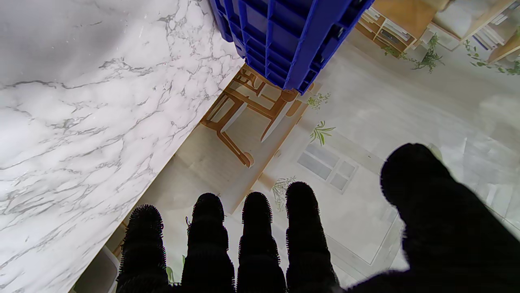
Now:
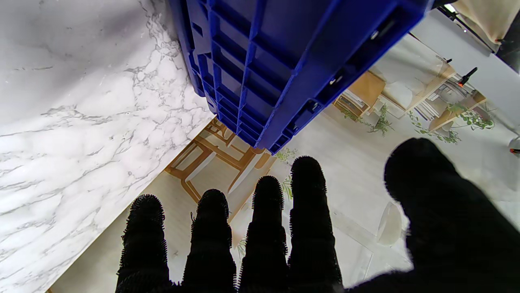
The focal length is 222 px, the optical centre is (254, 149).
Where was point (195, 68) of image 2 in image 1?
[221, 10]
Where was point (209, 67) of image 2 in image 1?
[234, 6]
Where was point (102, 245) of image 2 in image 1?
[158, 187]
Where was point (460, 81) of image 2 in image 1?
out of view
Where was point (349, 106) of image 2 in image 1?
[392, 40]
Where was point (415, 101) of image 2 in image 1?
[475, 26]
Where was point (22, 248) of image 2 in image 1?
[101, 184]
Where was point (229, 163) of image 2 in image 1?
[260, 112]
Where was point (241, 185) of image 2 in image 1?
[274, 133]
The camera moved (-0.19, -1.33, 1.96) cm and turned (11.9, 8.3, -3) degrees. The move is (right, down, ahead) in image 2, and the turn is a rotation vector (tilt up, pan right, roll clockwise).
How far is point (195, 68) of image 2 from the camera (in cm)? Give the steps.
Match in image 1: (221, 10)
Lens distortion: small
Without the rotation = (221, 10) rotated by (-11.9, -8.3, 3) degrees = (198, 63)
Disparity in y = 63 - 68 = -5 px, too small to triangulate
Depth by eye ≈ 20.1 cm
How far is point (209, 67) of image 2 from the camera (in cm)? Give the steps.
Match in image 1: (234, 6)
Lens distortion: small
Without the rotation = (234, 6) rotated by (-11.9, -8.3, 3) degrees = (210, 61)
Disparity in y = 61 - 67 = -6 px, too small to triangulate
Depth by eye ≈ 19.2 cm
